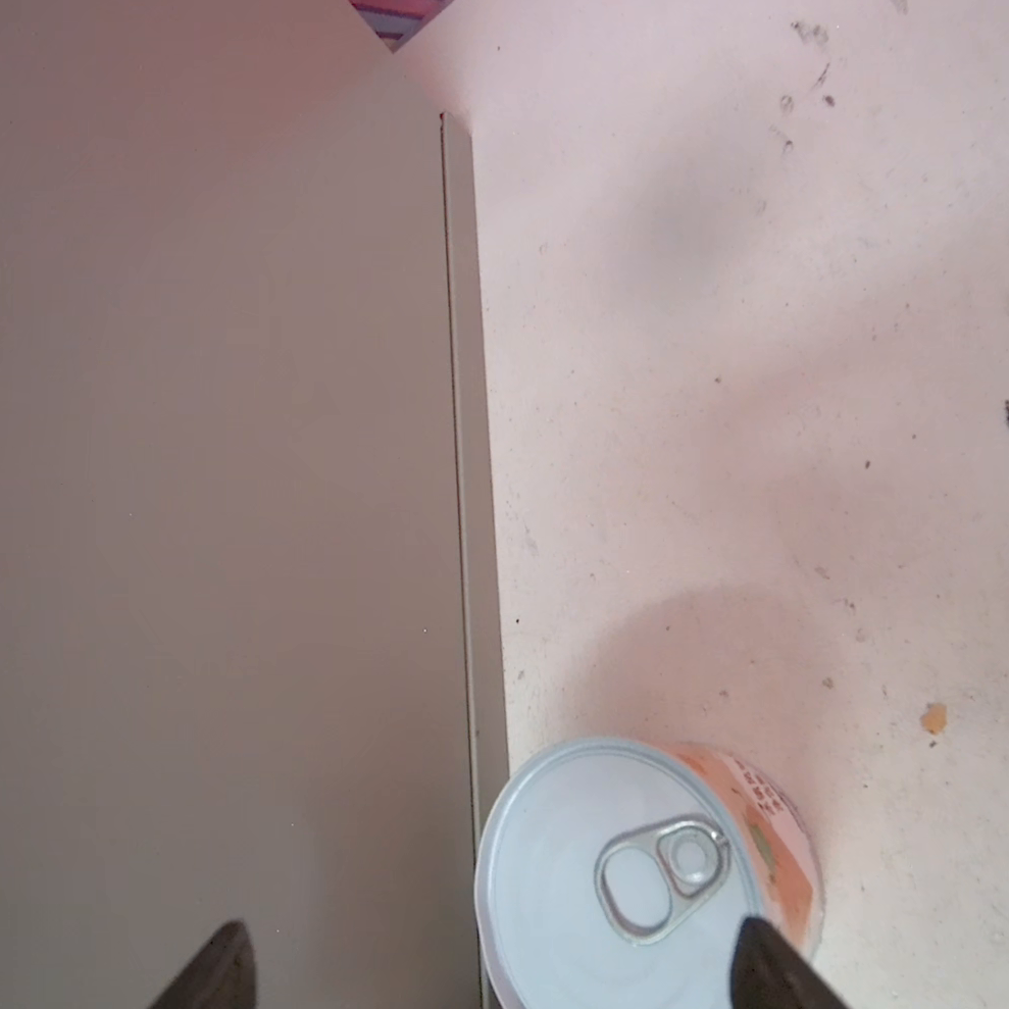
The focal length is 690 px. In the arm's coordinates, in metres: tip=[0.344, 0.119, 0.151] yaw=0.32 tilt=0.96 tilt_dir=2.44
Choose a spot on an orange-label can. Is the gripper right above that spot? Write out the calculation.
Orange-label can: at (623, 912)
Spot straight below the gripper: (681, 897)
Gap right in the picture ≈ -0.015 m
Gap up in the picture ≈ -0.004 m
Picture right, in the arm's axes = (cos(yaw), sin(yaw)) = (cos(0.32), sin(0.32)) = (0.949, 0.315)
Picture up, in the arm's axes = (-sin(yaw), cos(yaw)) = (-0.315, 0.949)
Move = gap right × picture right + gap up × picture up = -0.015 × (0.949, 0.315) + (-0.004) × (-0.315, 0.949) = (-0.013, -0.009) m
New position = tip + move = (0.344, 0.119) + (-0.013, -0.009) = (0.331, 0.110) m
Distance to move = √((-0.013)² + (-0.009)²) = 0.016 m
Lined up (within 0.02 m)? 0.016 < 0.02, so yes
